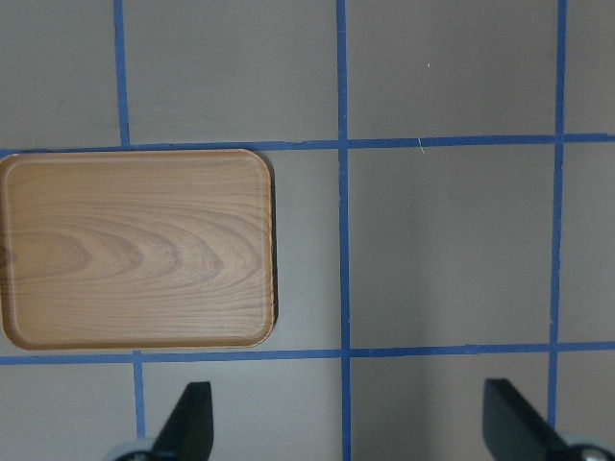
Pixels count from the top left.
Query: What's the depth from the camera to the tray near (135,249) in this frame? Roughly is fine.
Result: Roughly 51 cm.
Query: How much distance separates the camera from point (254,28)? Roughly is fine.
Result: That's 49 cm.
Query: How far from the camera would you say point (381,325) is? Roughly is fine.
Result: I'd estimate 52 cm.
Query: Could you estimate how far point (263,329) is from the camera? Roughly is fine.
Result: Approximately 51 cm.
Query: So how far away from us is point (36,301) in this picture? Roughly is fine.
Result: It's about 51 cm away.
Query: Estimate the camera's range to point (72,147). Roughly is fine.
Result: 50 cm from the camera.
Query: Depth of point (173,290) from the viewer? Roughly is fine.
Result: I'd say 51 cm.
